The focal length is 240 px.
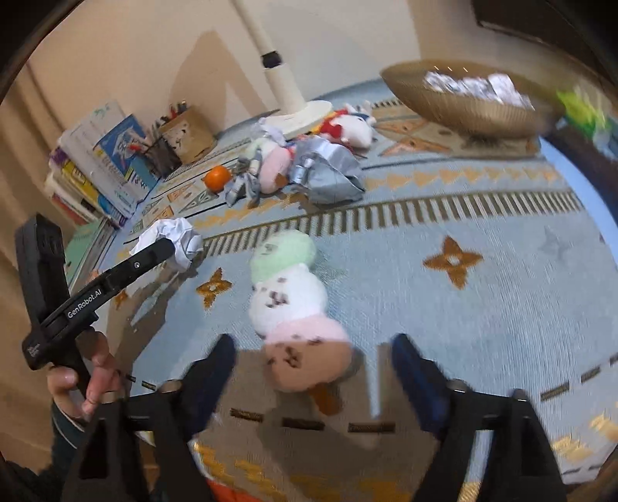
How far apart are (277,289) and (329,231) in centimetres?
8.1

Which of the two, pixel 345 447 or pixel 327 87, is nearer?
pixel 345 447

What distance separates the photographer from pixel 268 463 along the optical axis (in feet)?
0.364

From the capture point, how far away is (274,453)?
114mm

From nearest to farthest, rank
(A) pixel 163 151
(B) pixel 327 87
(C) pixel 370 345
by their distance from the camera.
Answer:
(C) pixel 370 345, (B) pixel 327 87, (A) pixel 163 151

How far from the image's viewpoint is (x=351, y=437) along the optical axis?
108 mm

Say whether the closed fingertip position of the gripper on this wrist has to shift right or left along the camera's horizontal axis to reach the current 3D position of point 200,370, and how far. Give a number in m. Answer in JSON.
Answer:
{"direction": "left", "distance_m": 0.043}

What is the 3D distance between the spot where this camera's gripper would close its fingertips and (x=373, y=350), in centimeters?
3.7

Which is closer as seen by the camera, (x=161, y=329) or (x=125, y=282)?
(x=125, y=282)

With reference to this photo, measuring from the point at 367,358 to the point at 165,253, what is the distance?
0.598 feet

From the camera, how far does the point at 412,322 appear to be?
0.134m

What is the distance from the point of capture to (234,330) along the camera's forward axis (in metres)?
0.174

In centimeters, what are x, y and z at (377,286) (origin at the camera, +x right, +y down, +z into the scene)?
(4.4, 0.9, 15.5)

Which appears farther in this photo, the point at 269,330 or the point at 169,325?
the point at 169,325

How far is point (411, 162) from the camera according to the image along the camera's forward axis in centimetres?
21.2

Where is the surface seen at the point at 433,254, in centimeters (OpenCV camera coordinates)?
(8.6, -1.3, 15.2)

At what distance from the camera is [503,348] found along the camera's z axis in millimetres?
102

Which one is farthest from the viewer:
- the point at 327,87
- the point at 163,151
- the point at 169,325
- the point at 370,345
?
the point at 163,151

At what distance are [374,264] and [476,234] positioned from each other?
0.085 m

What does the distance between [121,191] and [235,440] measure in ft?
1.918

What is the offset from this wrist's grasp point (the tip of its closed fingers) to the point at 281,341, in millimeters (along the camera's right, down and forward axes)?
(-16, -2, -12)

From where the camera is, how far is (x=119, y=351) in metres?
0.211

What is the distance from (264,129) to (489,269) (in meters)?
0.318

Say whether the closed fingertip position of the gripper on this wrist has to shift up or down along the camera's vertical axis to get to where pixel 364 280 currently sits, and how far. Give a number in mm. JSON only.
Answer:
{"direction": "up", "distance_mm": 31}

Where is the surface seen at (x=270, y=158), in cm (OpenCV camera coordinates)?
(-4.2, -11.8, 22.3)

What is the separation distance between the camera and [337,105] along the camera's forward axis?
1.198 feet

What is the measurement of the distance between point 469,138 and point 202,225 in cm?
35.1
